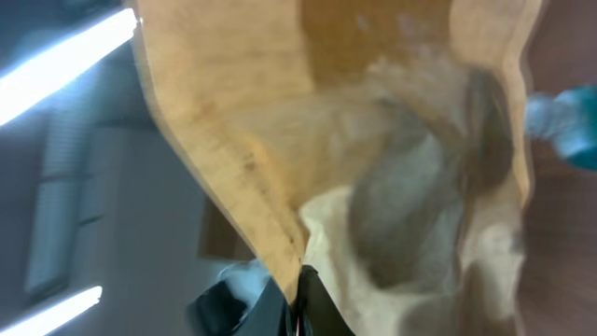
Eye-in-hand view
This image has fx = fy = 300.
Under 7 m from the camera, pixel (92, 99)? Yes or no? yes
Find out if pixel (99, 174) is farther than 1 m from the camera
Yes or no? yes
Now find how far pixel (92, 99) is from pixel (563, 221). Use metres. Just the number. 3.81
How far off is pixel (245, 294) from whoever took this picture? Use metres. Just the number. 0.44
Of pixel (563, 221) and pixel (143, 165), which sits deeper in the scene? pixel (143, 165)
If I'm looking through this camera, how far away is pixel (120, 314)? Use metres. Just the number. 3.05
Is pixel (568, 245) more than 0.6 m from where the picture was taken? Yes or no? no
